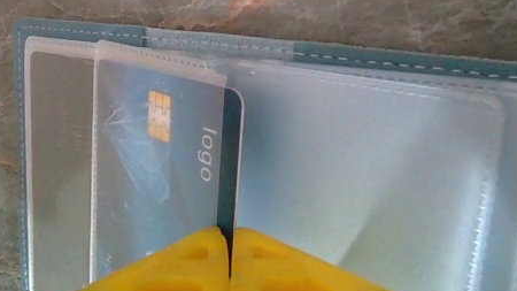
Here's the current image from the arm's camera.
What is the lateral distance, with direction, from the gripper tips to the card holder at pixel (385, 158) (m)? Return JSON. Count left as positive.
Answer:
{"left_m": -0.030}
how far do I still have to push forward to be even with the card holder at pixel (385, 158)
Give it in m. Return JSON.
Answer:
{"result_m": 0.006}
